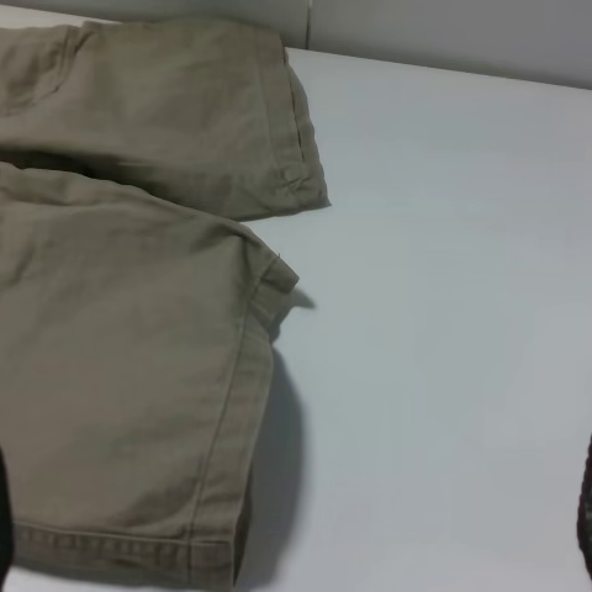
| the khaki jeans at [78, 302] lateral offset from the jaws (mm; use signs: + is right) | -111 |
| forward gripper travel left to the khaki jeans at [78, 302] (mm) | 327 |
